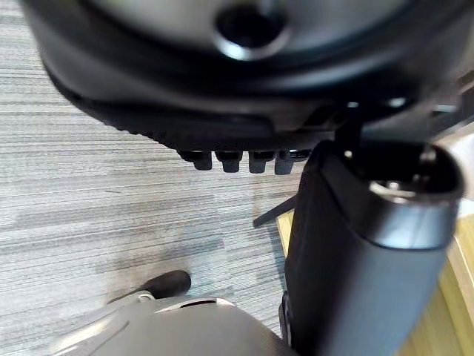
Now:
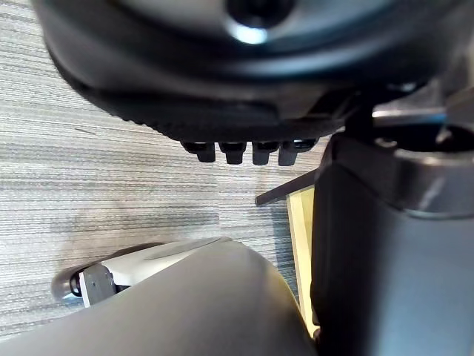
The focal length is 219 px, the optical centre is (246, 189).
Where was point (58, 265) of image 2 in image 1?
[105, 298]
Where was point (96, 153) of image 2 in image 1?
[123, 207]
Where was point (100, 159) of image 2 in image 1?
[126, 211]
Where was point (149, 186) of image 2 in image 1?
[165, 226]
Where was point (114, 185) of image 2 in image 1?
[139, 229]
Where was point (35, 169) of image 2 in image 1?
[80, 227]
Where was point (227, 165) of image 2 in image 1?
[226, 197]
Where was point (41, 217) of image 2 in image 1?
[88, 263]
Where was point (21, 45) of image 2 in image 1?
[56, 134]
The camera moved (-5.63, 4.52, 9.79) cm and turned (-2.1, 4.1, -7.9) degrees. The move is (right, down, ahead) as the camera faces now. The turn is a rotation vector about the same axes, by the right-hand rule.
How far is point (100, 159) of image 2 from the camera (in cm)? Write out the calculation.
In image 1: (126, 211)
Lens distortion: small
Without the rotation = (126, 211) rotated by (2.1, -4.1, 7.9) degrees = (104, 185)
Shift in y = 185 - 159 = 26 px
Pixels from centre = 185 - 189 = -4 px
Depth = (focal length · move down - pixels from centre · move ahead) / shift = (219 · 4.52 - (-4) · 9.79) / 26 = (989.88 - (-39.16)) / 26 = 1029.04 / 26 = 39.6 cm
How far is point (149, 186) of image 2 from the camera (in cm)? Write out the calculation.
In image 1: (165, 226)
Lens distortion: small
Without the rotation = (165, 226) rotated by (2.1, -4.1, 7.9) degrees = (143, 206)
Shift in y = 206 - 186 = 20 px
Pixels from centre = 206 - 189 = 17 px
Depth = (focal length · move down - pixels from centre · move ahead) / shift = (219 · 4.52 - 17 · 9.79) / 20 = (989.88 - 166.43) / 20 = 823.45 / 20 = 41.2 cm
